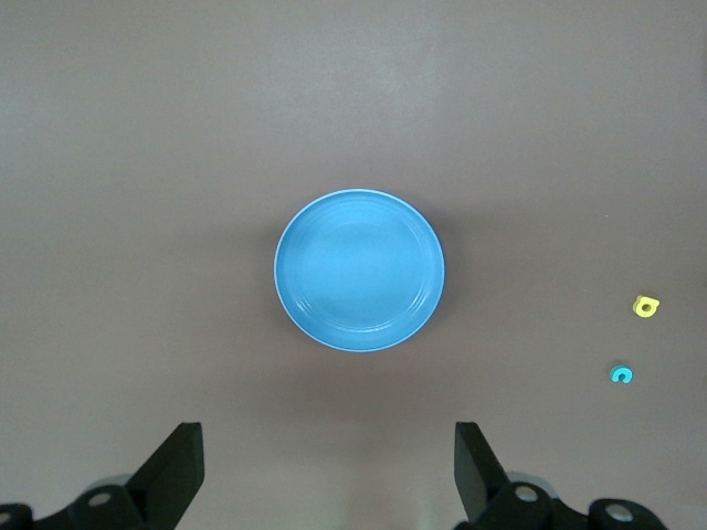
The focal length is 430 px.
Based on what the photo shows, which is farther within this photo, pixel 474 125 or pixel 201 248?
pixel 201 248

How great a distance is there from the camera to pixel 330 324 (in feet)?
1.746

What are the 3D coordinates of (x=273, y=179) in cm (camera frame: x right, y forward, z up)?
(-9.6, 49.4, 10.4)

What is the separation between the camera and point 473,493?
12.6 centimetres

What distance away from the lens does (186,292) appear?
53.6 cm

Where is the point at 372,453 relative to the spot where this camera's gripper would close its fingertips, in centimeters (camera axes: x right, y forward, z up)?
(3.2, 43.1, -19.4)

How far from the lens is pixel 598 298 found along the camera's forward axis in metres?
0.522

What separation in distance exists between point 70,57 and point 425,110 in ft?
1.289

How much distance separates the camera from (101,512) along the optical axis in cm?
9.8

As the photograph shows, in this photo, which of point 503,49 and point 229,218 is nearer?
point 503,49

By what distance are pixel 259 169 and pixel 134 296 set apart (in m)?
0.231

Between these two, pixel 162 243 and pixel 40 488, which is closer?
pixel 162 243

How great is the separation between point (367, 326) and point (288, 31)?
0.344m

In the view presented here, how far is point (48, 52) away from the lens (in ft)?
1.517

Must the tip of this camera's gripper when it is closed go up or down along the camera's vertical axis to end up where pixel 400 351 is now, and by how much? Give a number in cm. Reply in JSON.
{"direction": "down", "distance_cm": 4.3}

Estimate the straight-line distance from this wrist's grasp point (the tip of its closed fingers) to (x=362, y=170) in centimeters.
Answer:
36.9

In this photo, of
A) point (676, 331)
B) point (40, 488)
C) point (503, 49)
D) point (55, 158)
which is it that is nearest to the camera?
point (503, 49)

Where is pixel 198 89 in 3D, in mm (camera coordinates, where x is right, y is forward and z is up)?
(-175, 468, 198)

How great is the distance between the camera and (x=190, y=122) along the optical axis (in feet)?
1.570

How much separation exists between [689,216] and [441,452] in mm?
425

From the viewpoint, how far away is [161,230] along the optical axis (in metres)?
0.515

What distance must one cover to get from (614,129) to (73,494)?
87.2cm

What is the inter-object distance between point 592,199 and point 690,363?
0.855 ft

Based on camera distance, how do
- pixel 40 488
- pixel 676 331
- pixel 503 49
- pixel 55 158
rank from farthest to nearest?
pixel 40 488 → pixel 676 331 → pixel 55 158 → pixel 503 49

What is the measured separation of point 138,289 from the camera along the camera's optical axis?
0.537 meters

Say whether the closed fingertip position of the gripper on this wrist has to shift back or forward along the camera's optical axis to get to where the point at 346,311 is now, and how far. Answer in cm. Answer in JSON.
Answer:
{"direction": "forward", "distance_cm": 36.6}

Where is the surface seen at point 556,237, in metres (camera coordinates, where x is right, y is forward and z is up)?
(0.235, 0.503, 0.038)
